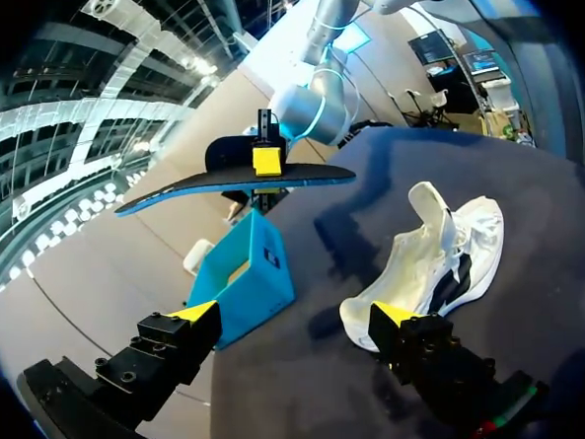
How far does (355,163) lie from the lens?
764 mm

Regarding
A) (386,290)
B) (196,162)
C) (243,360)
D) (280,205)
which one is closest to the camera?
(386,290)

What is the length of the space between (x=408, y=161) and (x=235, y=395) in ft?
2.468

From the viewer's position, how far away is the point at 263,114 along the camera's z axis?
0.235 m

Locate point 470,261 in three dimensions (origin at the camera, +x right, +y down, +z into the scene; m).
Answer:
(0.217, 0.050, 0.183)

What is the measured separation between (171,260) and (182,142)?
1463mm

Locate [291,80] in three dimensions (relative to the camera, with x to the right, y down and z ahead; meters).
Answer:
(-0.015, -1.308, 1.648)

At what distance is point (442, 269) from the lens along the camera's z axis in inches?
6.85

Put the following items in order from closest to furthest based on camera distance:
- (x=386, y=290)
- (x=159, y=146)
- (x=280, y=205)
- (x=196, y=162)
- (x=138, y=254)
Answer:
(x=386, y=290)
(x=280, y=205)
(x=138, y=254)
(x=196, y=162)
(x=159, y=146)

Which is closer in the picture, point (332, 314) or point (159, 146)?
point (332, 314)

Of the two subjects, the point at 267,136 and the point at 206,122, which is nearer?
the point at 267,136

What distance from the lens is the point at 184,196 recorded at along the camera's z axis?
2479 millimetres

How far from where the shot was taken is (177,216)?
2.350 meters

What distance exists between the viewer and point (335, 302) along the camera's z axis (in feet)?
1.229

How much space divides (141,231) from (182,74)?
15.078ft

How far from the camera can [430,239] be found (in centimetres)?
21.8

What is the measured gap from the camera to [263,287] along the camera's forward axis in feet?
1.409

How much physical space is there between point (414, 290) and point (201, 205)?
108.53 inches

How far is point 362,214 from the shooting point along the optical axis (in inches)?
20.15

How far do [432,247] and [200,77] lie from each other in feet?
20.971

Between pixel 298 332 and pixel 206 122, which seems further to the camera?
pixel 206 122

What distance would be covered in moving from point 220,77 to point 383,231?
6.268 m

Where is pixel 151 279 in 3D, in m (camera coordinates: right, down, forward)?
(-1.420, 0.590, 1.685)
